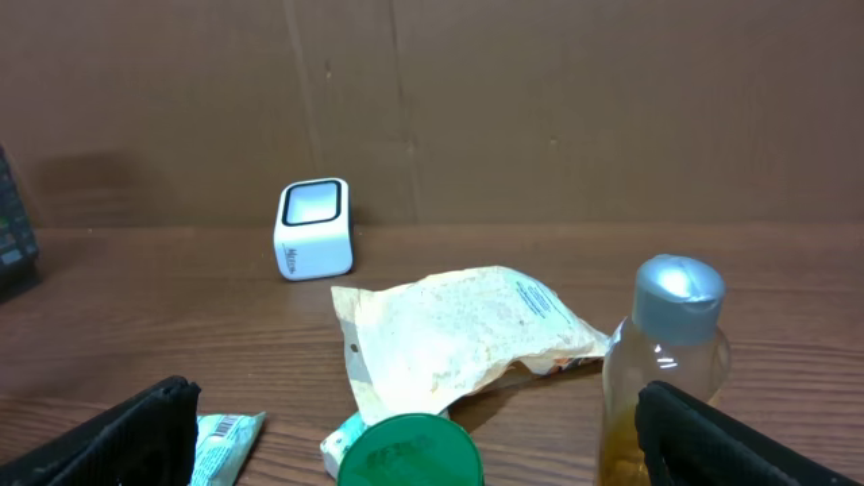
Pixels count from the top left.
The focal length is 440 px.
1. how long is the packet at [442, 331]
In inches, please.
About 7.4 inches, I think.
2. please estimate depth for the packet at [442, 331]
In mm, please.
It's roughly 340 millimeters from the lens.
